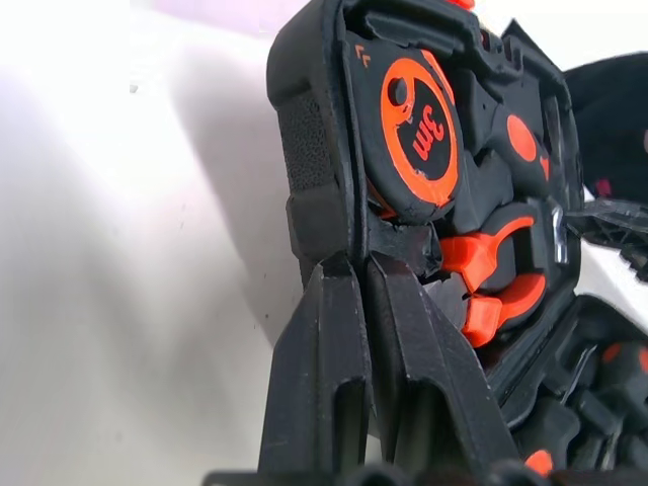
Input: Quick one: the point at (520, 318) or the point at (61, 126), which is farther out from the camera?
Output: Looks like the point at (520, 318).
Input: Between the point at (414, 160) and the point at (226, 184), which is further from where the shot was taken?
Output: Probably the point at (226, 184).
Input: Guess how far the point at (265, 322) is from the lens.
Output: Roughly 136 mm.
